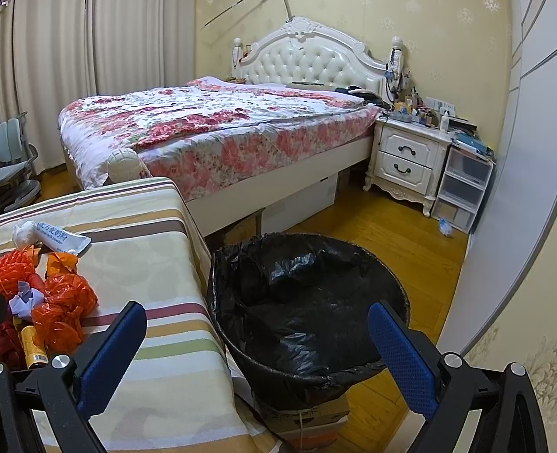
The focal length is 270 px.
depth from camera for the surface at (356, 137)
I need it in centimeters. Its depth is about 157.1 centimeters.
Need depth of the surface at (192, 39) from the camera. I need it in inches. 104.3 inches from the camera.
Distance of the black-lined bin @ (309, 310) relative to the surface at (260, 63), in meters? Close to 2.754 meters.
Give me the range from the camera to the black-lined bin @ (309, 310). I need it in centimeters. Close to 43.4 centimeters.
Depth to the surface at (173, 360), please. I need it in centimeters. It's roughly 18.2 centimeters from the lens.
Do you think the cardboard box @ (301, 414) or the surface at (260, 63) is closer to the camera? The nearer one is the cardboard box @ (301, 414).
